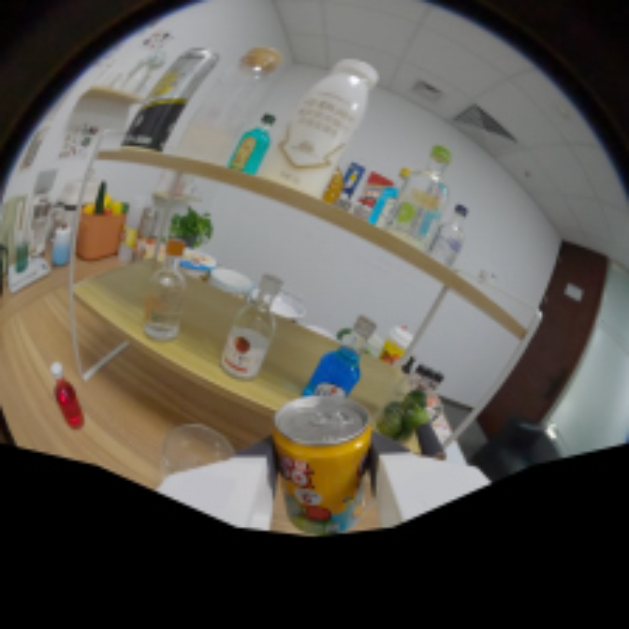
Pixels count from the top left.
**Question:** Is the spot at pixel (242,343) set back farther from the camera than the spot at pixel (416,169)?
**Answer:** no

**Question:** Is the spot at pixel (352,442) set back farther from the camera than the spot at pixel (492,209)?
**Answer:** no

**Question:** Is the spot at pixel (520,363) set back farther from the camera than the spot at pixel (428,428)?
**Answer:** yes

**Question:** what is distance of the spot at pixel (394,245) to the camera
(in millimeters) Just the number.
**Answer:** 149

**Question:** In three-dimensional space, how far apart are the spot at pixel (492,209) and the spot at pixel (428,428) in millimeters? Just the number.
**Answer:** 2404

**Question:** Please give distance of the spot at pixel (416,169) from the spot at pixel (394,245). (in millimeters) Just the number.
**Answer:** 2045

